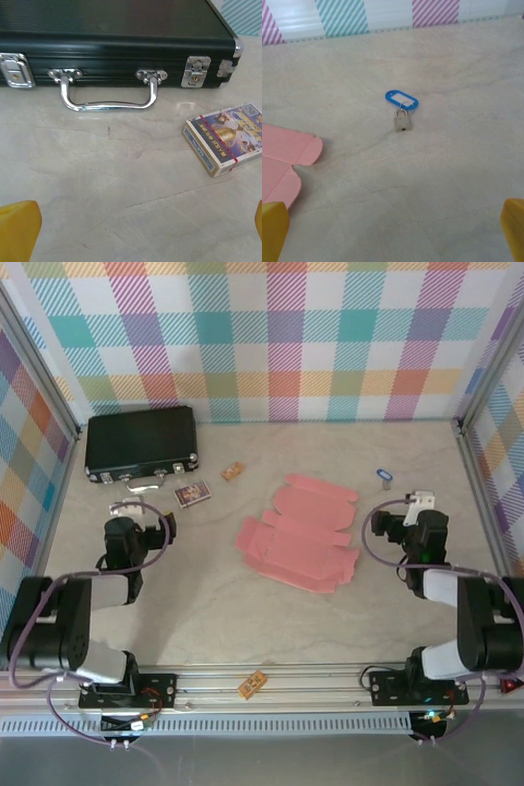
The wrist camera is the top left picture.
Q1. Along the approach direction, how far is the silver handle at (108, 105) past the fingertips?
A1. 15.1 cm.

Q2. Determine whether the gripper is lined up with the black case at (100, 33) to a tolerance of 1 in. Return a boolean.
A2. False

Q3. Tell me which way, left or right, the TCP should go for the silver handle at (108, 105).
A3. Left.

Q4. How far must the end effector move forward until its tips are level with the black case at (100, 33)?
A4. 17.4 cm.

